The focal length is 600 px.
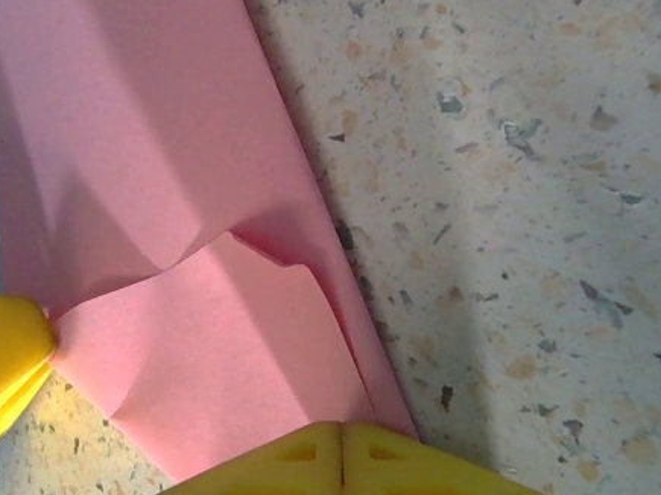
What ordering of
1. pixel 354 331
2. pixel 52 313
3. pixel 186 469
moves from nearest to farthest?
pixel 354 331, pixel 186 469, pixel 52 313

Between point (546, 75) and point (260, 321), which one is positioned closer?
point (546, 75)

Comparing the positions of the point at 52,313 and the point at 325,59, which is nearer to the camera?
the point at 325,59

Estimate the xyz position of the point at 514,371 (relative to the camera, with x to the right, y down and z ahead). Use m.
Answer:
(0.025, 0.017, 0.080)

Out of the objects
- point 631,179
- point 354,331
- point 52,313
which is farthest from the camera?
point 52,313

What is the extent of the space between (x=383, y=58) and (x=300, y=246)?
0.03 m

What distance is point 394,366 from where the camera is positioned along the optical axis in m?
0.09

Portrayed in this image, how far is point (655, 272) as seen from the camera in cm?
6.9

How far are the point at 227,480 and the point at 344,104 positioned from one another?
0.193ft

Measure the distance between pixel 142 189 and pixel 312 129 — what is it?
42 millimetres

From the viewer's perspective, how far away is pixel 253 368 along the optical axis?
10.2 cm

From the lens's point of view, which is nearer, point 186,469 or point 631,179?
point 631,179

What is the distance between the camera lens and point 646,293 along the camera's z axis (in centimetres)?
7.0

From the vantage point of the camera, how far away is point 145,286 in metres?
0.12

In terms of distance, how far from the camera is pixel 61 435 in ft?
0.50

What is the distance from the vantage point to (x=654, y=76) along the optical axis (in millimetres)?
69

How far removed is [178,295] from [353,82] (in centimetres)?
5.1

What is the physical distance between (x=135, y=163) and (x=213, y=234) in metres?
0.03

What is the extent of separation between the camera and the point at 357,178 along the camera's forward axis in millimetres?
95

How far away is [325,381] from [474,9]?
59 millimetres

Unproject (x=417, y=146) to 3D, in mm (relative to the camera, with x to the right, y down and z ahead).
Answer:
(13, -15, 88)

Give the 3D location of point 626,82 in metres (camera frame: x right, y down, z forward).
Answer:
(0.036, -0.020, 0.071)

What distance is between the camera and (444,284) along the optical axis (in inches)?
3.38
